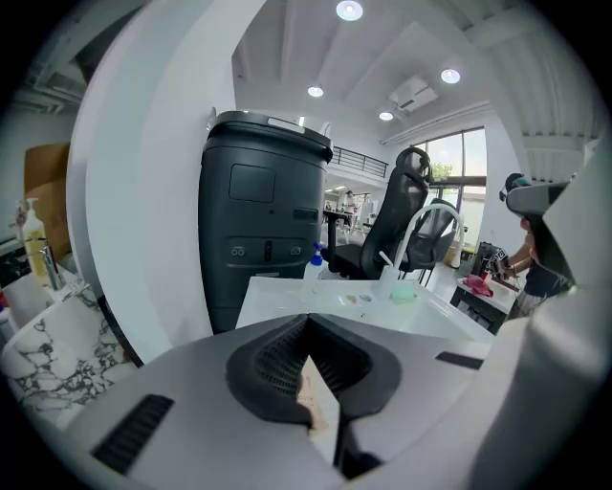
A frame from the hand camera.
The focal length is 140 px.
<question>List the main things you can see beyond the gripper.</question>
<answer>White sink, white faucet, blue-topped bottle, dark bin-like container, black office chair, marble-patterned surface, pump bottle of yellow liquid, person, windows, ceiling lights</answer>
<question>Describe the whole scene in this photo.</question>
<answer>A fisheye view shows a bright, high-ceilinged indoor space with round ceiling lights and large windows. A white sink with a curved white faucet is in the middle, with a large dark bin-like container and a black office chair behind it. A person is partly visible on the right, and a marble-patterned surface is on the left.</answer>
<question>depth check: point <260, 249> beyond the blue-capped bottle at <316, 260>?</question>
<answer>yes</answer>
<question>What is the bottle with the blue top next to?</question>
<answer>It is next to the large dark bin-like container, at the back edge of the white sink.</answer>
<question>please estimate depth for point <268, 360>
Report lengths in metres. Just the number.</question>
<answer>0.065</answer>
